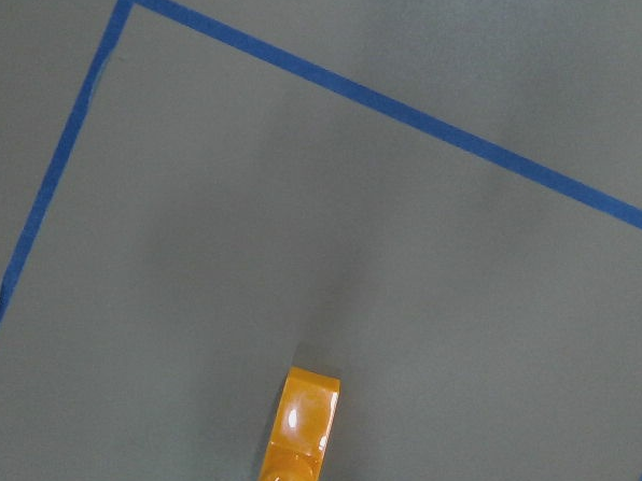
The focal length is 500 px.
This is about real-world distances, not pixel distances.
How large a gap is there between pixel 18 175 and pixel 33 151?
0.72 inches

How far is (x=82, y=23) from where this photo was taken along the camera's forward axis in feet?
0.966

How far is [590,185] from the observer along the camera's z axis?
0.284 metres

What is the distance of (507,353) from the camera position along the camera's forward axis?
29.4cm

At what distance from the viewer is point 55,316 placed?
0.309 meters

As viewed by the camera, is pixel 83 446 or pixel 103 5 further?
pixel 83 446

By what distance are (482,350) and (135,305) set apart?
8.30 inches

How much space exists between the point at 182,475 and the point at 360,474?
0.364ft

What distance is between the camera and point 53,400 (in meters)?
0.314

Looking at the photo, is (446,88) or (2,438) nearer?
(446,88)

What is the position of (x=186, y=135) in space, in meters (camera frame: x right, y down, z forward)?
(-0.080, -0.063, 0.296)

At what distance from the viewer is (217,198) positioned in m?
0.298

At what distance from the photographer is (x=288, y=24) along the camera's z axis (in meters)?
0.287

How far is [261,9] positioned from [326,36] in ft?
0.136

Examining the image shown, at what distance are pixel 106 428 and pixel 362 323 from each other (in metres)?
0.174

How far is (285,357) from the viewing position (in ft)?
0.995

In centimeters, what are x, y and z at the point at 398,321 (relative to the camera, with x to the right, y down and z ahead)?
(4.6, 4.8, 29.7)

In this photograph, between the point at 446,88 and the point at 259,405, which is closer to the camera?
the point at 446,88

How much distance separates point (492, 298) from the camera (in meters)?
0.292

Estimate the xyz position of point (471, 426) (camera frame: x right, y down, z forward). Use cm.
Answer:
(9.0, 11.1, 29.9)

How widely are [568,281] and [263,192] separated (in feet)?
0.607
